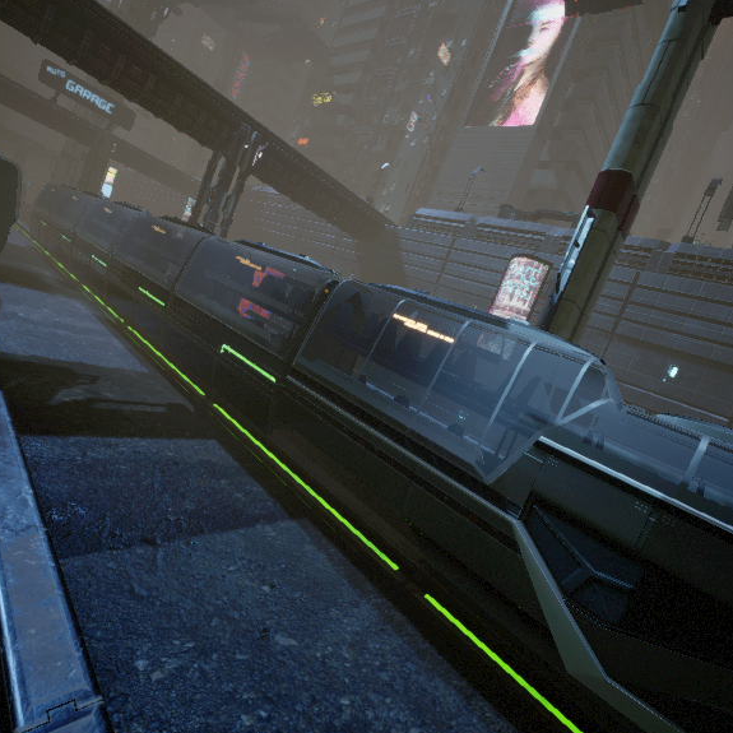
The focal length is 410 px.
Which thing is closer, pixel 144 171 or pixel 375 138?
pixel 144 171

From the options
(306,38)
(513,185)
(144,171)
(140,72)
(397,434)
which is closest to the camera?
(397,434)

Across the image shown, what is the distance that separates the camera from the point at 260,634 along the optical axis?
21.6 ft

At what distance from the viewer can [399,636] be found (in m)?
7.69

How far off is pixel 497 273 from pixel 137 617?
2590 cm

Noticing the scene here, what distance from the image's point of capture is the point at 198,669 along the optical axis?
5.68 metres

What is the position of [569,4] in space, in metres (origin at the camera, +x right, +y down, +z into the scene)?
(12.26, -21.92, 23.72)

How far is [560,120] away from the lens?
131 ft

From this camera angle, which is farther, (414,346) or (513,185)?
(513,185)

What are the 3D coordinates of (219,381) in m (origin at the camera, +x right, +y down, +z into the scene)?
(-4.82, 0.48, 13.57)

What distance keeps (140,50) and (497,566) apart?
1027 inches

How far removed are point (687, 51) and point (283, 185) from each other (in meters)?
22.0

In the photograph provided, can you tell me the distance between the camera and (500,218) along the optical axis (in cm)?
2819

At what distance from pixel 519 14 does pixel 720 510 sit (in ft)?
194

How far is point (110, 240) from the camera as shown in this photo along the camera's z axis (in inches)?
1115

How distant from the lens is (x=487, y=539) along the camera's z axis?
7161mm

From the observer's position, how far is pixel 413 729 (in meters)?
6.01

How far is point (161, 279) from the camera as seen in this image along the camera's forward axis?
19.2 meters

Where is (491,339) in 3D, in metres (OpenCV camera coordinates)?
(8.08, -1.78, 26.14)

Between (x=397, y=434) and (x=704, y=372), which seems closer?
(x=397, y=434)

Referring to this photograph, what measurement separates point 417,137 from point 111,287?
4216cm

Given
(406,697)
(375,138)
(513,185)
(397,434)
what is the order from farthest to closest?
(375,138)
(513,185)
(397,434)
(406,697)

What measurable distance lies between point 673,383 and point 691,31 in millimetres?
15304
